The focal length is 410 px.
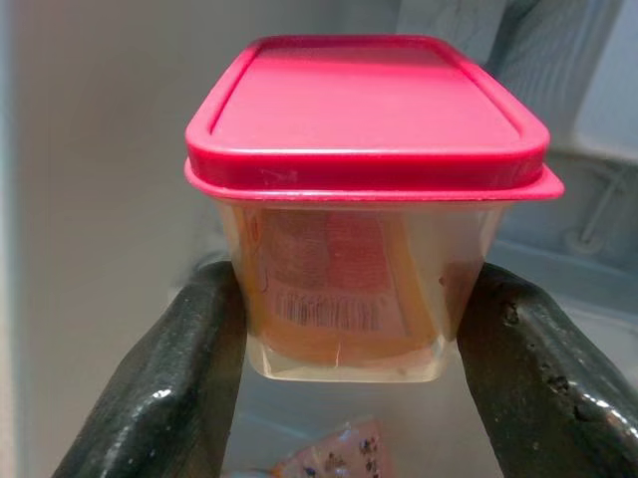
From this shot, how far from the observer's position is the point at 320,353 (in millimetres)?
101

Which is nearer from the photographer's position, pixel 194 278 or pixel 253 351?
pixel 194 278

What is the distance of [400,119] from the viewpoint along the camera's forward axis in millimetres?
74

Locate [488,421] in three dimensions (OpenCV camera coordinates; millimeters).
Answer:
(32, 36, 78)

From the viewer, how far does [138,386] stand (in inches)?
2.24

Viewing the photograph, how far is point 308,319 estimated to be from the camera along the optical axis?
9.4 cm

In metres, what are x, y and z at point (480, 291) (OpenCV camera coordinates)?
(0.032, 0.012, 0.082)

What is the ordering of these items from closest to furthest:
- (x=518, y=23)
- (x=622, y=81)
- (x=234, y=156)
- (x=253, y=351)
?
(x=234, y=156) < (x=253, y=351) < (x=622, y=81) < (x=518, y=23)

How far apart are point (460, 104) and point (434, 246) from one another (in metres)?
0.03

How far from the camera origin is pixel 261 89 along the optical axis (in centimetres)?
9.0

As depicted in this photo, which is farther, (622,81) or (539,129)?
(622,81)

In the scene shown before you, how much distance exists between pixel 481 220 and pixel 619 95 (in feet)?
0.39

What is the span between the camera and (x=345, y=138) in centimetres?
6.5

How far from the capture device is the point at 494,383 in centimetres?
7.6

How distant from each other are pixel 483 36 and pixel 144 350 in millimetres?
361

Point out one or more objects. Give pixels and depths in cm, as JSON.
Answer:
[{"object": "container", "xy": [349, 288], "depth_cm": 8.6}]

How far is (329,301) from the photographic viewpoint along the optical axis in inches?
3.55
